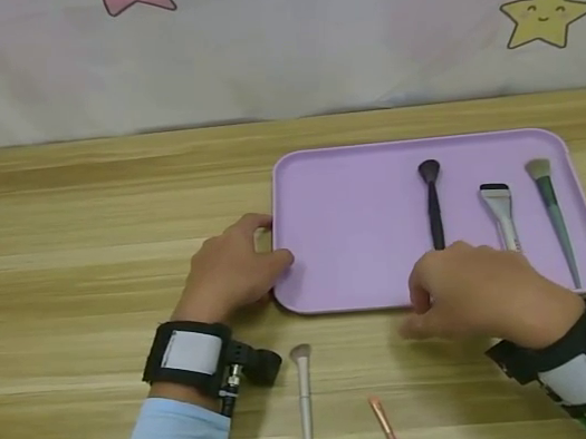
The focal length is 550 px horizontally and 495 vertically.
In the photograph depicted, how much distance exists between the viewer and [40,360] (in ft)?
1.655

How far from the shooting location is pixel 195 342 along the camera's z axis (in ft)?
1.281

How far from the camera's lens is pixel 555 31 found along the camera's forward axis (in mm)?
589

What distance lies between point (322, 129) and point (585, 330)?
0.416 m

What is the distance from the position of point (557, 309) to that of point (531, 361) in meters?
0.039

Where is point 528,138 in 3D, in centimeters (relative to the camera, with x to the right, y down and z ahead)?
(24.9, -9.4, 58.4)

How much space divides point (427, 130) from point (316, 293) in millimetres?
247

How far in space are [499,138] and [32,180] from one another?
533mm

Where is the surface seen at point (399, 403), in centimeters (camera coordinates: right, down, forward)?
(8.8, 16.9, 43.4)

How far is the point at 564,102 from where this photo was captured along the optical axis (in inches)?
24.41

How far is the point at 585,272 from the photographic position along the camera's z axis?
1.576 ft

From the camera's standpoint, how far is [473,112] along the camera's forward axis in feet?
2.052

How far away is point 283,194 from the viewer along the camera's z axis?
58.3cm

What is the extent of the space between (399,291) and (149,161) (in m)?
0.350

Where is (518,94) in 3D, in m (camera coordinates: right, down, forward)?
(0.261, -0.159, 0.647)

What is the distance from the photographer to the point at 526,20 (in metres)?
0.587

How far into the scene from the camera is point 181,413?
1.251 ft

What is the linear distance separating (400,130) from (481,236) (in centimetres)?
17.1
